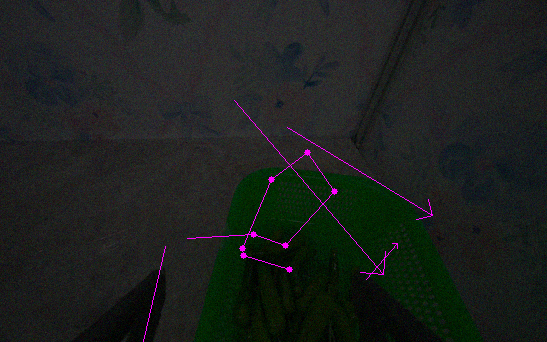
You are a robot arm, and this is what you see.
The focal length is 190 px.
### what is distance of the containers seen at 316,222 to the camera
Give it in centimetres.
~36.9 cm

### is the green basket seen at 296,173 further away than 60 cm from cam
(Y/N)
N

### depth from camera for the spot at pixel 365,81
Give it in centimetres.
~50.0 cm

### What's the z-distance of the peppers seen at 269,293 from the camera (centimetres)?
~23.3 cm

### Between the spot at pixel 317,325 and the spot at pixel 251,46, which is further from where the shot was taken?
the spot at pixel 251,46

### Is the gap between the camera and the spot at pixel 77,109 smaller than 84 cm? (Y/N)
Y

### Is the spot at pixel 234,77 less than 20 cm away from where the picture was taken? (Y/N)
N

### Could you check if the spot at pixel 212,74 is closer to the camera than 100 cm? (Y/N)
Y

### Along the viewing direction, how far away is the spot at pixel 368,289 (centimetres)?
~8.3 cm

